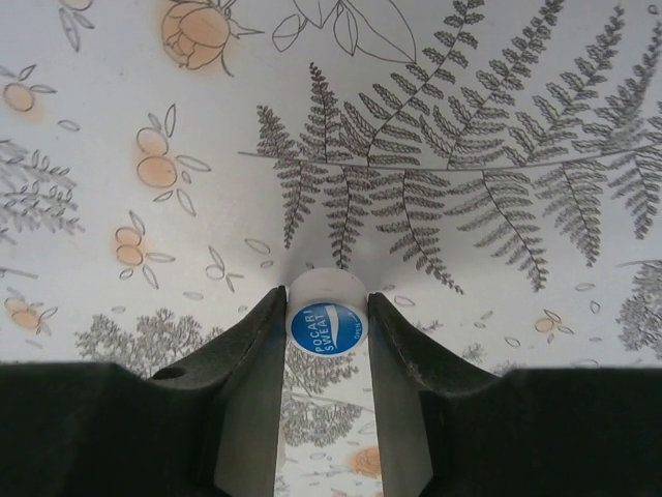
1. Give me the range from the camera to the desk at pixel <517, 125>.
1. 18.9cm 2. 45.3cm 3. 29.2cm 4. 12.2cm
4
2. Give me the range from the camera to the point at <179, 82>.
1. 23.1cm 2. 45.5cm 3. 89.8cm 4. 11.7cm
4
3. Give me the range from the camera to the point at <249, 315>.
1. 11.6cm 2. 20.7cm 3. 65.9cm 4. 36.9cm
1
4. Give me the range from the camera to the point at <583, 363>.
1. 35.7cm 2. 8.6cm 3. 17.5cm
3
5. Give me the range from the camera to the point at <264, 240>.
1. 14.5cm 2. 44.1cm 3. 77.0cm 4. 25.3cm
1
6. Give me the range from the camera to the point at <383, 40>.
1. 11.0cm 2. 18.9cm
1
